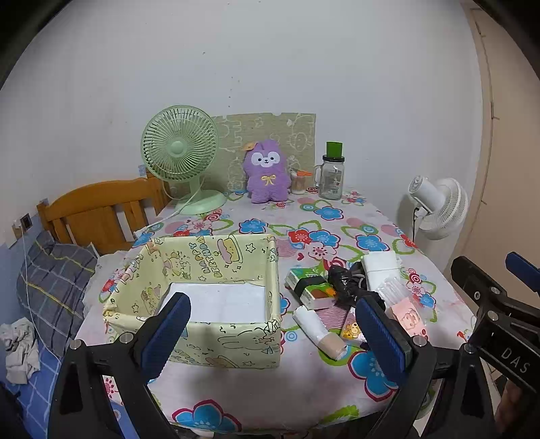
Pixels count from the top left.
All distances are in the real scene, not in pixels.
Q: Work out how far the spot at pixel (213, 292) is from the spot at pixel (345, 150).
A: 68.3 centimeters
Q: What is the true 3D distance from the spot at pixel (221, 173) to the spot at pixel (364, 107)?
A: 60.1 centimeters
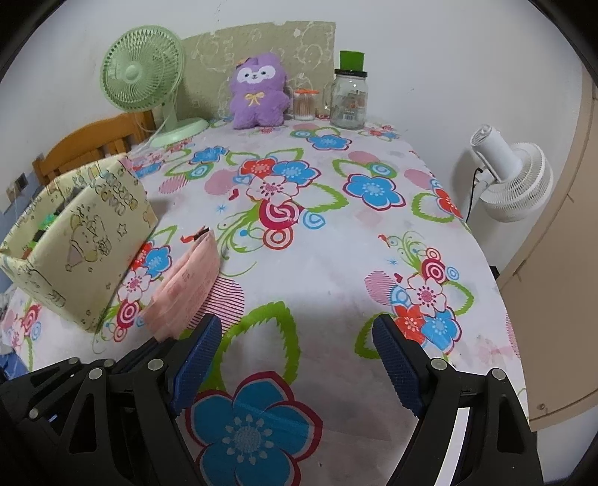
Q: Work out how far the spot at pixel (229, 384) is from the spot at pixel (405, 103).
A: 71.0 centimeters
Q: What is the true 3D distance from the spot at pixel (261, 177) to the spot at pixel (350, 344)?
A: 23.9 centimeters
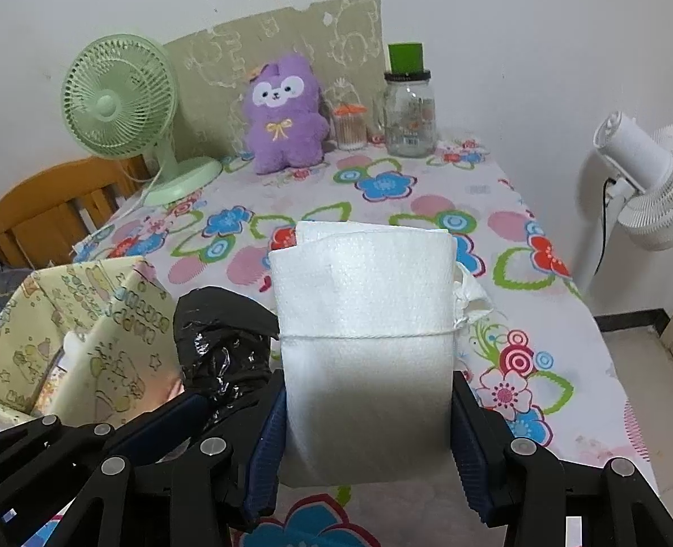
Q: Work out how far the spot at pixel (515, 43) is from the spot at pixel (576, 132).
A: 23.7 centimeters
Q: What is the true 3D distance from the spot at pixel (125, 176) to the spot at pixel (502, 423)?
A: 84.1 centimeters
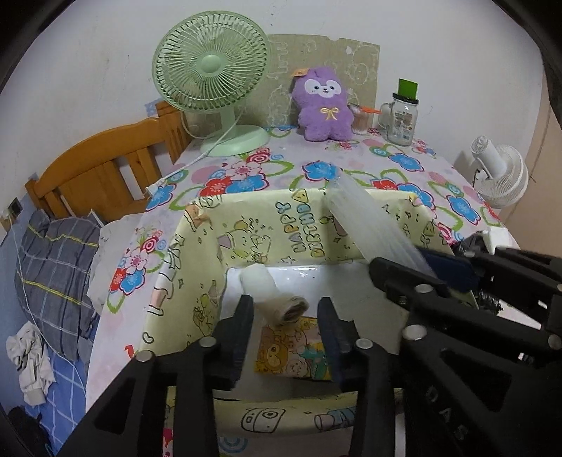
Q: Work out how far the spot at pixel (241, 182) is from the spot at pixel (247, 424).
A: 34.7 centimeters
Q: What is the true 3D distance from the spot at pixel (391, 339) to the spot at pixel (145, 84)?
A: 75.5 centimeters
